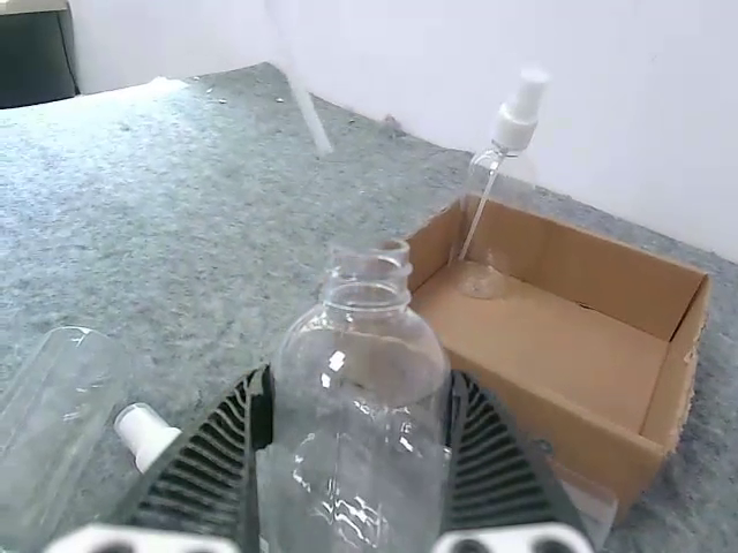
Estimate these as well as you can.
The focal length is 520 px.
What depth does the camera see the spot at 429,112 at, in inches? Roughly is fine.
Around 22 inches.
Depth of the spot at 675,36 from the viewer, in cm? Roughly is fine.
Around 39 centimeters.
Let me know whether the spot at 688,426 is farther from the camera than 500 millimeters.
No.
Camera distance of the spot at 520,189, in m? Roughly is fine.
Around 0.31 meters.
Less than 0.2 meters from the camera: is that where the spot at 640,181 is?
No.
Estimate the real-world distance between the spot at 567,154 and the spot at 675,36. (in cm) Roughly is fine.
Around 12 centimeters.
